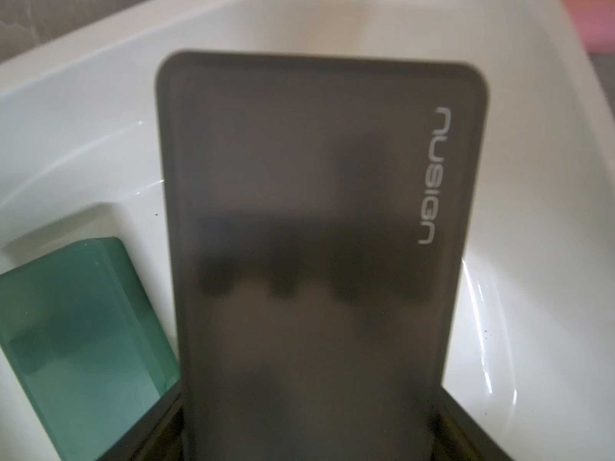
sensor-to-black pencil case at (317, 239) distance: 65 millimeters
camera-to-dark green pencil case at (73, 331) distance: 145 millimeters
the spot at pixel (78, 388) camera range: 147 millimeters
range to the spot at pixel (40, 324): 144 millimeters
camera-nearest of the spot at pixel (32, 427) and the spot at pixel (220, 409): the spot at pixel (220, 409)
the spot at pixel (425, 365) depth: 71 millimeters
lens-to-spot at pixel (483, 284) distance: 168 millimeters
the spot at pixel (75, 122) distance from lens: 100 millimeters
